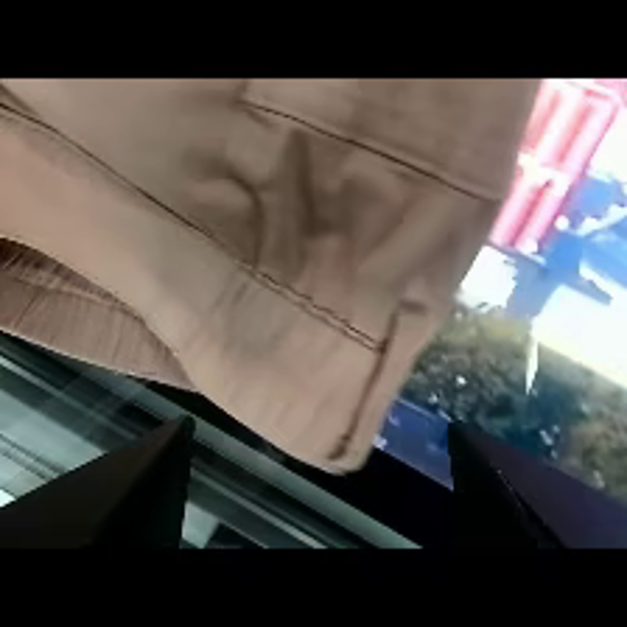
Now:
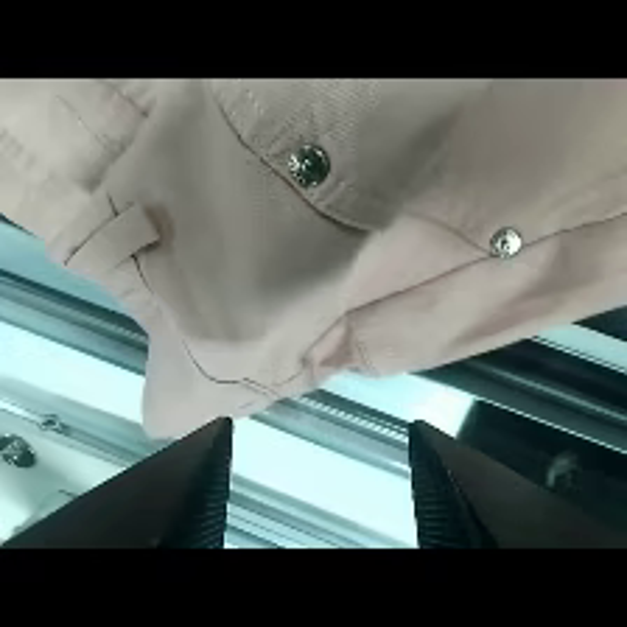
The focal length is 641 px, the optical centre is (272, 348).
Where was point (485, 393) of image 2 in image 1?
[230, 519]
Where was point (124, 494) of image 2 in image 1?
on the gripper
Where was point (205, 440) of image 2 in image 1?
on the gripper
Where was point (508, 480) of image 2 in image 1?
on the gripper
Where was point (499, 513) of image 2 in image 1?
on the gripper
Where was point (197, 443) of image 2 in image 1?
on the gripper
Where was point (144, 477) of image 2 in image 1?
on the gripper
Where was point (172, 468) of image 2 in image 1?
on the gripper
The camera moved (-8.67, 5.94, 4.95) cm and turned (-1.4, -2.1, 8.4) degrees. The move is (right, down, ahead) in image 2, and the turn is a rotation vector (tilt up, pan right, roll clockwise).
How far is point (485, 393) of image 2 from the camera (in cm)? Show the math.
Match in image 1: (230, 519)
Lens distortion: small
Corrected for the turn = (230, 519) rotated by (1.4, 2.1, -8.4) degrees = (278, 505)
Parallax in x = 278 - 485 = -207 px
Pixels from centre = 278 - 272 = 6 px
Depth = (focal length * move right - pixels from centre * move ahead) / parallax = (641 * (-8.67) - 6 * 4.95) / (-207) = (-5557.47 - 29.7) / (-207) = -5587.17 / (-207) = 27.0 cm
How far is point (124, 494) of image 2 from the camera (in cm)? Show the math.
Match in image 1: it moves with the camera, so can't triangulate
Depth ~ 12.1 cm
